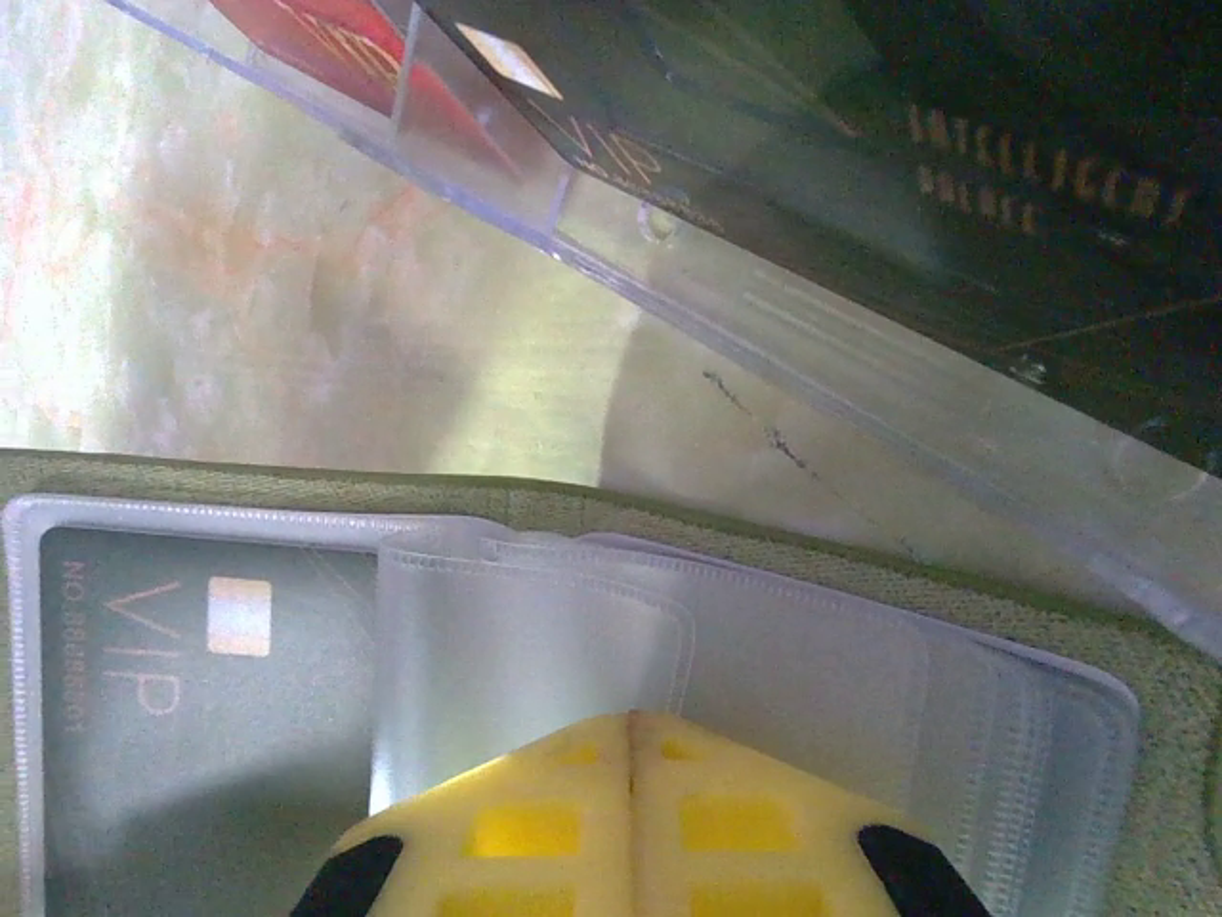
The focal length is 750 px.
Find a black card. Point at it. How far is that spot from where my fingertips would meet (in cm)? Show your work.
Where the fingertips would meet: at (630, 751), depth ≈ 9.3 cm
Black card: at (210, 663), depth ≈ 10.2 cm
Ahead = object depth - fingertip depth = 10.2 - 9.3 = 0.9 cm
Right of the fingertips ≈ -5.8 cm
Down from the fingertips ≈ -0.8 cm
Total distance = √(ahead² + right² + down²) = √(0.9² + (-5.8)² + (-0.8)²) = 5.9 cm
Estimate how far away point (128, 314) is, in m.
0.21
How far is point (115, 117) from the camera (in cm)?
20.7
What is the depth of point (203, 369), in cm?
18.4
